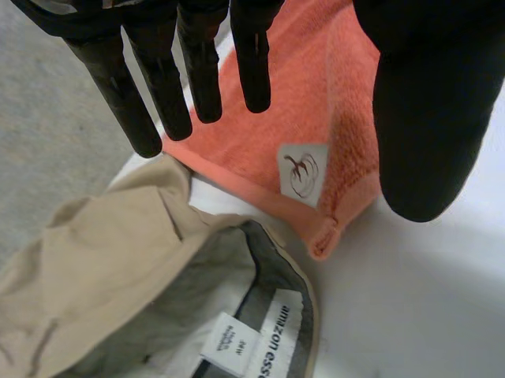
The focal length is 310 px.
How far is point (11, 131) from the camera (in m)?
0.510
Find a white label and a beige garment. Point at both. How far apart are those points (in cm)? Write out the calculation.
White label: at (229, 348), depth ~ 13.1 cm
Beige garment: at (83, 279), depth ~ 22.5 cm
Gap in the image plane ~ 11.4 cm
Depth gap = 22.5 - 13.1 = 9.4 cm
Straight-line distance = sqrt(gap in the image plane**2 + depth gap**2) = sqrt(11.4**2 + 9.4**2) = 14.8 cm
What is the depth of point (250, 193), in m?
0.237
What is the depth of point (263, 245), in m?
0.162
